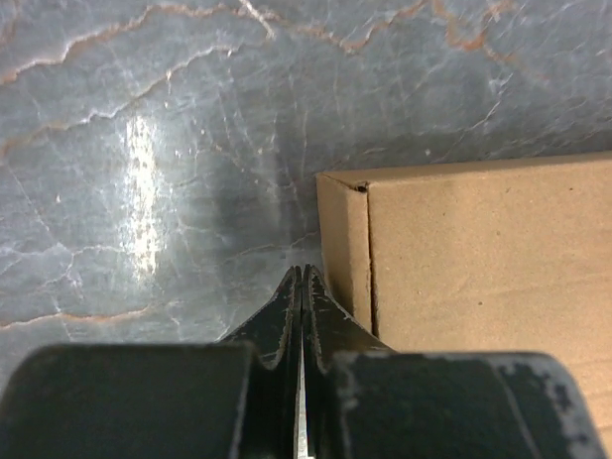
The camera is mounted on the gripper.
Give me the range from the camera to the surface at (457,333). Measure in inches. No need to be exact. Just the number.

5

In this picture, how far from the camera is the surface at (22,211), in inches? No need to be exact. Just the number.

5

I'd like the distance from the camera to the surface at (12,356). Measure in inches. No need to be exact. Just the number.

6

